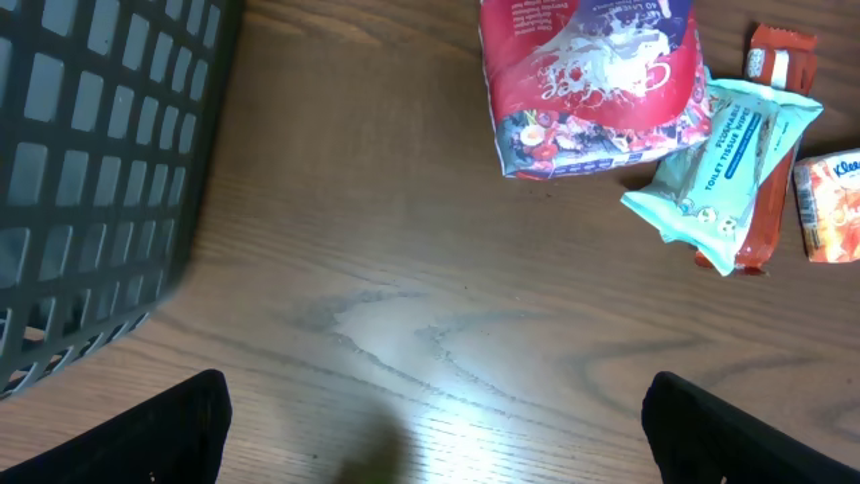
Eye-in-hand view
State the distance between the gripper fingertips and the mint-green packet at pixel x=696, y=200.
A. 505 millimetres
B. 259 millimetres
B
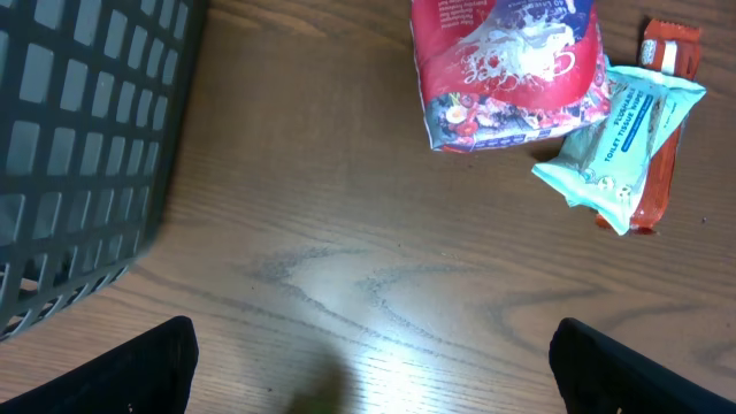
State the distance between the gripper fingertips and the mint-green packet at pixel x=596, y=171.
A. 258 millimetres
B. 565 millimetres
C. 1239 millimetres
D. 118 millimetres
A
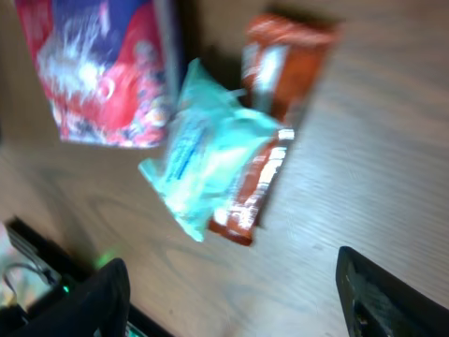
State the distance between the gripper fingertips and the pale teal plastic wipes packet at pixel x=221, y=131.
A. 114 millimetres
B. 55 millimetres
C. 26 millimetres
A
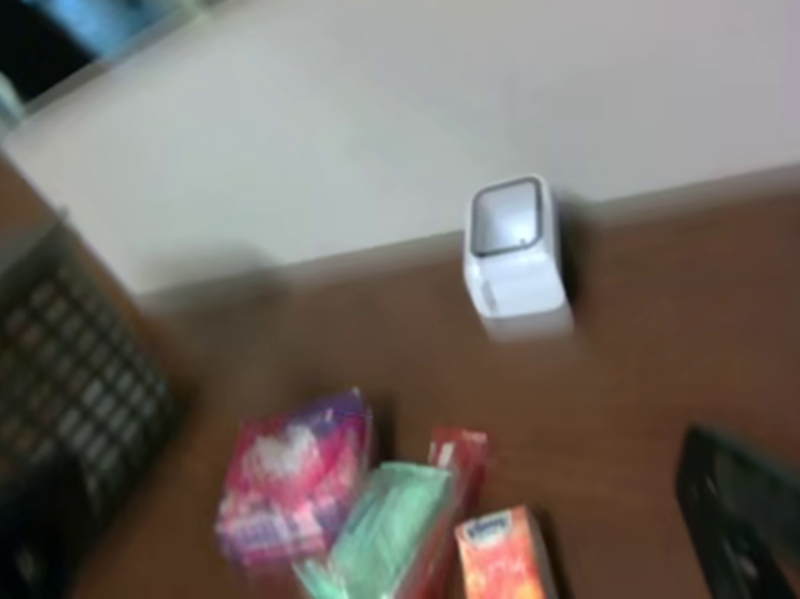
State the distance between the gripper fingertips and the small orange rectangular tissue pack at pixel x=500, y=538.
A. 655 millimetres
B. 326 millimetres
B
